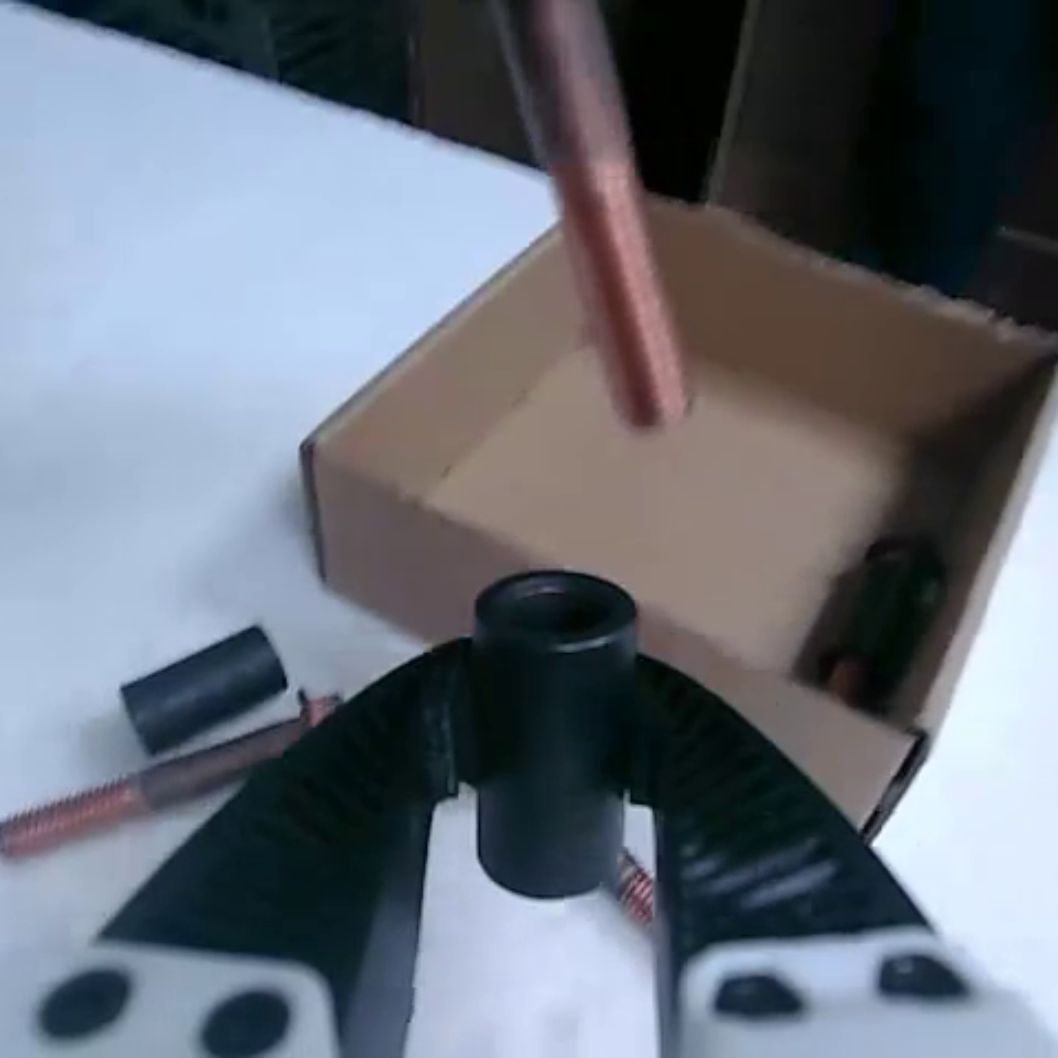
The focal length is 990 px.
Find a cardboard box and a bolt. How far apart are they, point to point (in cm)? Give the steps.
Cardboard box: pixel (865, 408), depth ≈ 34.1 cm
Bolt: pixel (31, 832), depth ≈ 21.6 cm
Gap in the image plane ≈ 24.1 cm
Depth gap = 34.1 - 21.6 = 12.5 cm
Distance = √(gap in the image plane² + depth gap²) = √(24.1² + 12.5²) = 27.1 cm
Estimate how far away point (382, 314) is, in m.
0.377
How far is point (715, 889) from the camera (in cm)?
8.9
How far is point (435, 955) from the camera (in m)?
0.218
